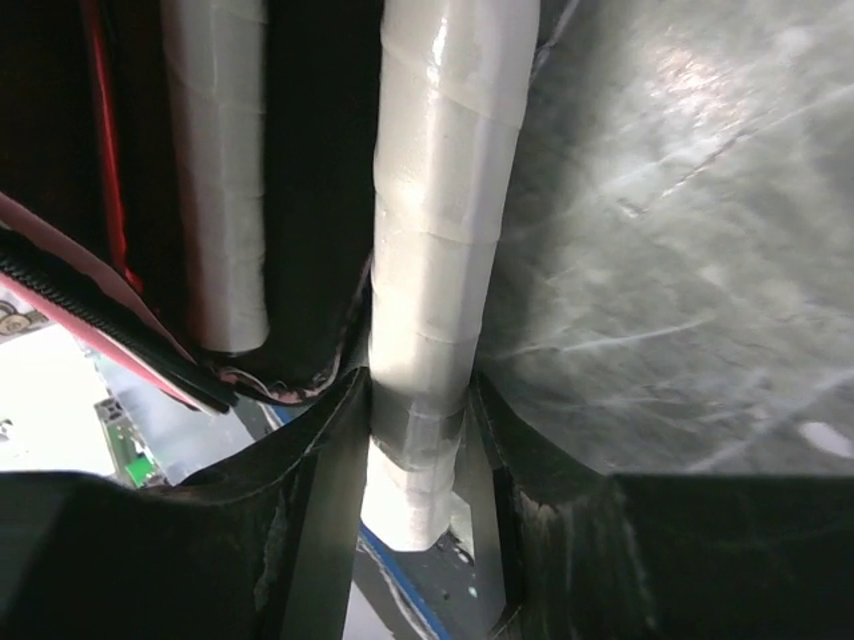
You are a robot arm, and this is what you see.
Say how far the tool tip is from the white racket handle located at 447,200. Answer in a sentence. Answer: The white racket handle located at 447,200 is located 62 mm from the end effector's fingertips.
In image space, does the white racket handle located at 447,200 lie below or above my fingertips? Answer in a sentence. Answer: The white racket handle located at 447,200 appears above the fingertips in the picture.
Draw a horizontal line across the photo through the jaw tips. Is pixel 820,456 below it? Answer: Yes.
